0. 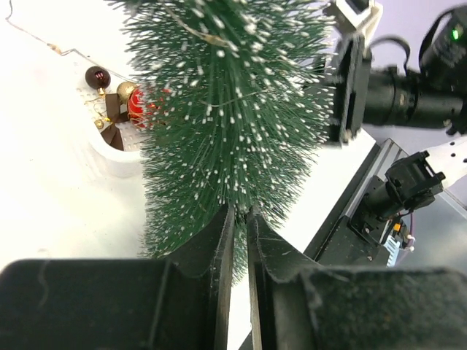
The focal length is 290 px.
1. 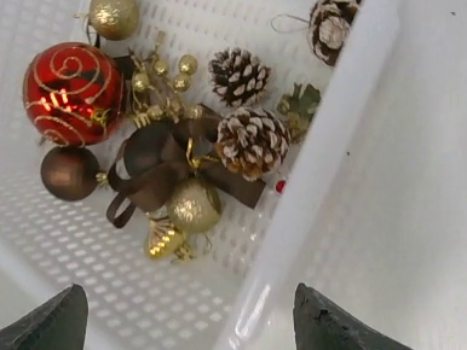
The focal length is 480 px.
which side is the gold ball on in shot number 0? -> Left
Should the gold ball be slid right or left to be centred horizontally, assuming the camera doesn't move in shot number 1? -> Right
